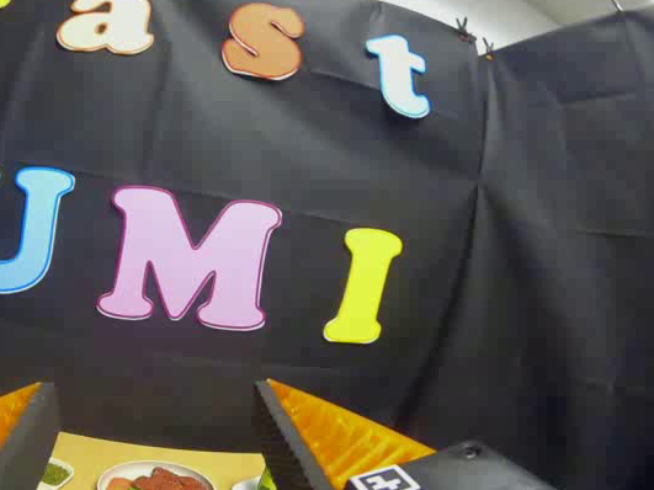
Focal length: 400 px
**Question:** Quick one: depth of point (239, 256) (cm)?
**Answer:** 77.3 centimeters

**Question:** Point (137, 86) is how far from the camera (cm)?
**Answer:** 68.3 centimeters

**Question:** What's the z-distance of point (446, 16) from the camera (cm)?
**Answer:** 100.2 centimeters

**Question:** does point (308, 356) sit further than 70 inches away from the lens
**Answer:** no

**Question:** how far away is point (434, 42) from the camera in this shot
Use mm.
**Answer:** 939 millimeters

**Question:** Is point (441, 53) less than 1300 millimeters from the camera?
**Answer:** yes

